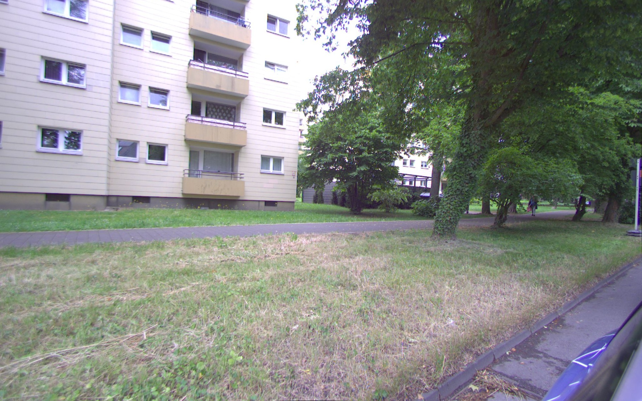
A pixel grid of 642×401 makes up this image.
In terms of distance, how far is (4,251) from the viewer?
5.35 meters

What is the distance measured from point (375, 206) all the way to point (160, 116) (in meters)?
15.6

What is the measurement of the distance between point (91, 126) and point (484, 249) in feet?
49.7

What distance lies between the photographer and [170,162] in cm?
1669

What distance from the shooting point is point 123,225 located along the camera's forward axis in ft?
30.7

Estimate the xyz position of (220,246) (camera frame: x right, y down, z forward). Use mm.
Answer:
(-1956, 980, 6748)

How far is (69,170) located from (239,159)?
301 inches

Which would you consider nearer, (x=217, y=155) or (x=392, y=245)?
(x=392, y=245)

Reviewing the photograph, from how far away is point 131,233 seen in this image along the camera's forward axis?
821 centimetres

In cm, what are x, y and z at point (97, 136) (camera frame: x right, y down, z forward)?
(-920, -245, 1392)

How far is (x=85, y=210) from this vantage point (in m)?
13.0

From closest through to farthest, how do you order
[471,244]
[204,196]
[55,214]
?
[471,244] → [55,214] → [204,196]

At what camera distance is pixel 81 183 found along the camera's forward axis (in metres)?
13.7

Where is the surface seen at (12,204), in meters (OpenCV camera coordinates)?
(-11.66, 0.27, 12.72)

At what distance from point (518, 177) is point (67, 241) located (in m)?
11.9

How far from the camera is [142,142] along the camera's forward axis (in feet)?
52.8

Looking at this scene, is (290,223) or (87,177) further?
(87,177)

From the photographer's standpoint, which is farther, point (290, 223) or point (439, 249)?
point (290, 223)

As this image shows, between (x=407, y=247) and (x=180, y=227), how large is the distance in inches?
253

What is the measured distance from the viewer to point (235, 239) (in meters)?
7.96

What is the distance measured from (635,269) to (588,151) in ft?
18.8

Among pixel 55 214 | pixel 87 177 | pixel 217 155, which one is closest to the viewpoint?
pixel 55 214

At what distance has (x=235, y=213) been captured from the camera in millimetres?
15563
